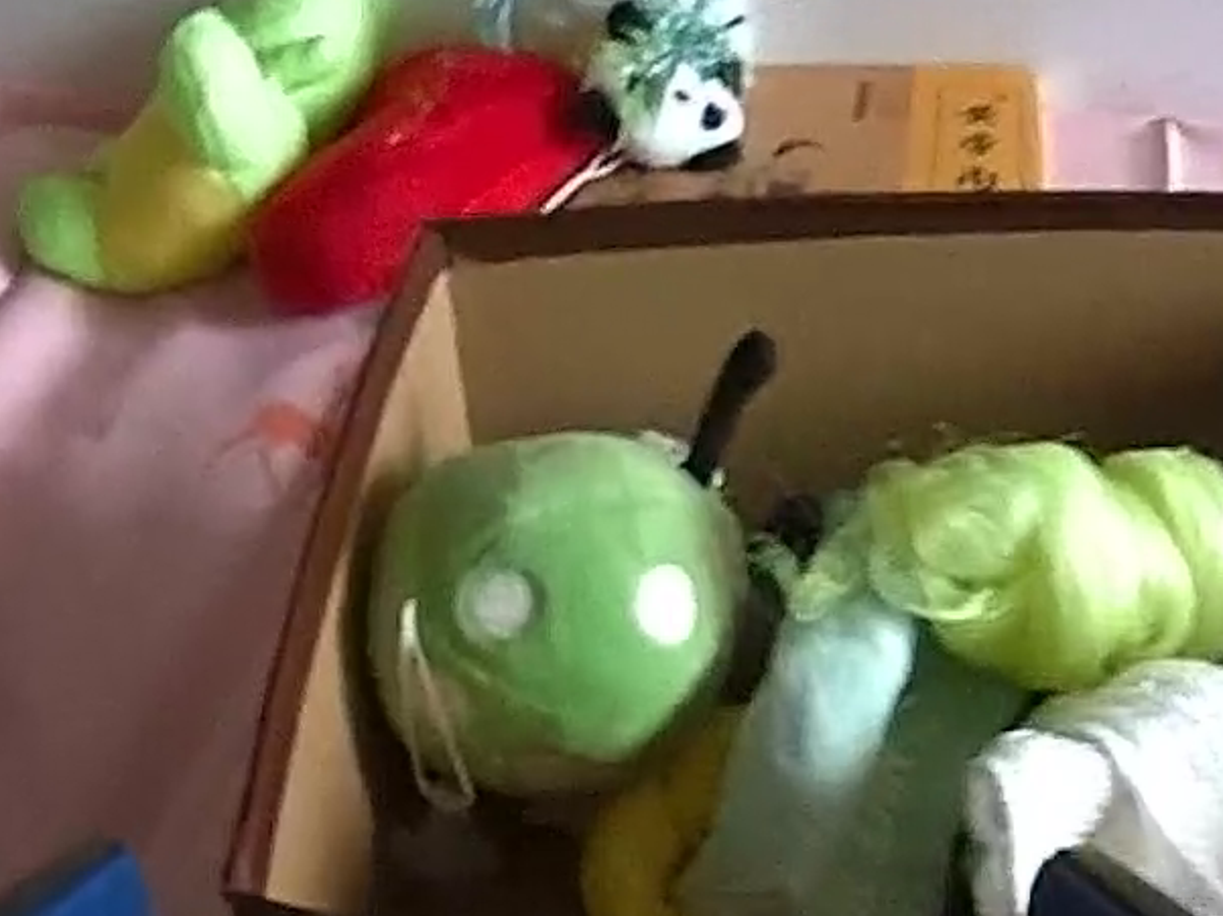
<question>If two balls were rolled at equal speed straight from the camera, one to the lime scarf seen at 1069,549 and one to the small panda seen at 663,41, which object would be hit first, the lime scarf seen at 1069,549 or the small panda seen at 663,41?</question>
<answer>The lime scarf</answer>
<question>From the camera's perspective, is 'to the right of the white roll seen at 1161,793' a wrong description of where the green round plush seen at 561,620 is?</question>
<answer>Yes</answer>
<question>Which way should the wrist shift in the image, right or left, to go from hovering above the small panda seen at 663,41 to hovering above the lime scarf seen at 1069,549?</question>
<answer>Right</answer>
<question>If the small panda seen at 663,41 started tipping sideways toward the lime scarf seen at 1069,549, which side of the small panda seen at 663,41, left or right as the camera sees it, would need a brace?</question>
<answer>Right</answer>
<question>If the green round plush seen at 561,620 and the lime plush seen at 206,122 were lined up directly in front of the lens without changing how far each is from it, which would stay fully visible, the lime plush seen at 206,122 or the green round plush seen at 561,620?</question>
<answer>The green round plush</answer>
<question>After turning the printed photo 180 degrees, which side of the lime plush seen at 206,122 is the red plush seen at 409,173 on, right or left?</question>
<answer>Left</answer>
